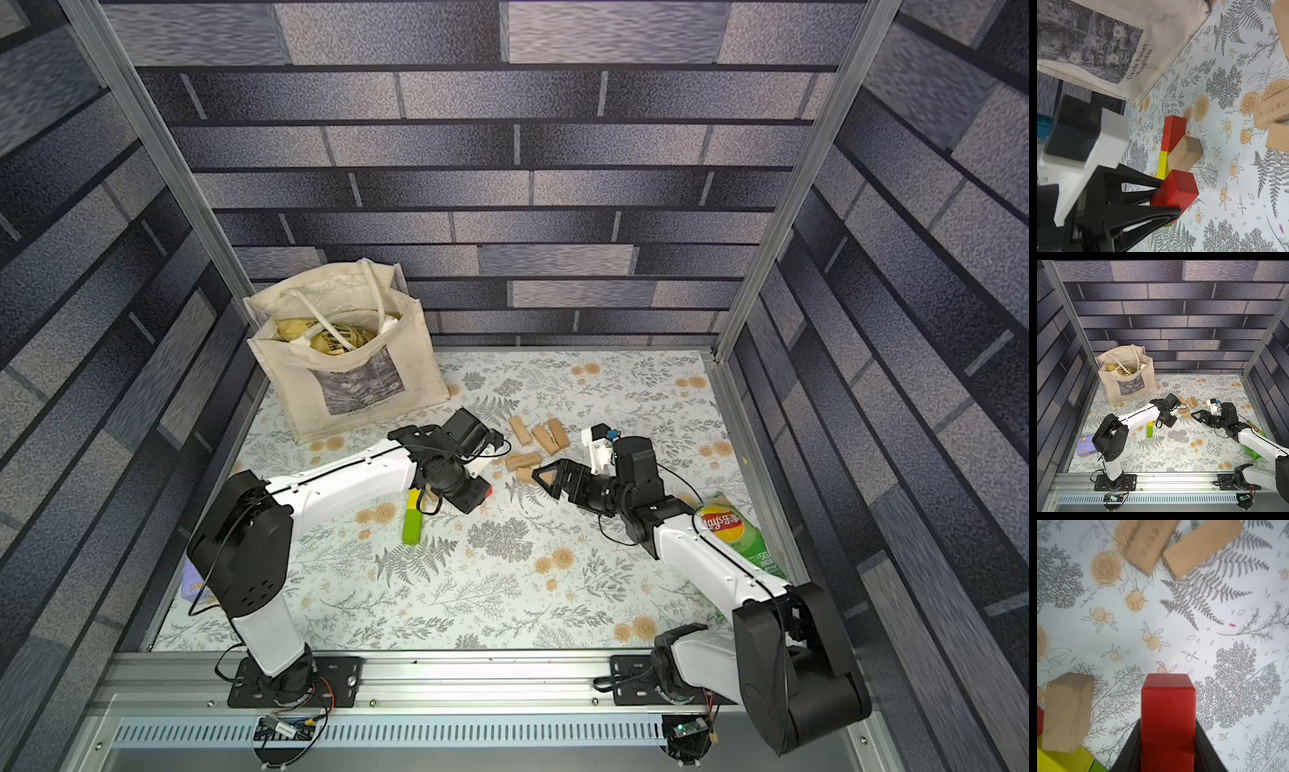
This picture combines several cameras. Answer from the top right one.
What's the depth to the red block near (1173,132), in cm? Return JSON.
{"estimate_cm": 36.6}
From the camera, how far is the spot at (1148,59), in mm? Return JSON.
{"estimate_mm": 472}
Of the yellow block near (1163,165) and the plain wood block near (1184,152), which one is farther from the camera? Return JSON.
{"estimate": "yellow block"}
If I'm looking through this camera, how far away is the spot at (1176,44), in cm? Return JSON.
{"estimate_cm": 44.5}
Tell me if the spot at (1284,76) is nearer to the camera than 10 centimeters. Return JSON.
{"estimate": false}
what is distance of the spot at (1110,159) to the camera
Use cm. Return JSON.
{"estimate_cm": 15.7}
